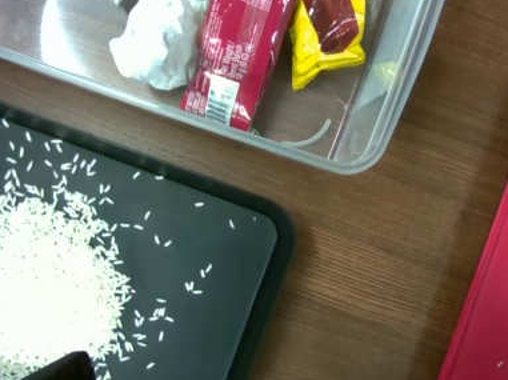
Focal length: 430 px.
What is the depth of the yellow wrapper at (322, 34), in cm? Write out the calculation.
Real size ≈ 4.5 cm
Endpoints: (291, 34), (362, 34)
Apparent size = 362 − 291 = 71 px
Depth = focal length × real size / apparent size = 430 × 4.5 / 71 = 27.3 cm
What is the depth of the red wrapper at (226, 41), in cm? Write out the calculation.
Real size ≈ 4.6 cm
Endpoints: (200, 33), (275, 58)
Apparent size = √((275 − 200)² + (58 − 33)²) = 79 px
Depth = focal length × real size / apparent size = 430 × 4.6 / 79 = 25.0 cm
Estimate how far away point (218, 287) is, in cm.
29.6
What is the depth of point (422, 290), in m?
0.316
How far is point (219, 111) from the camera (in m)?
0.269
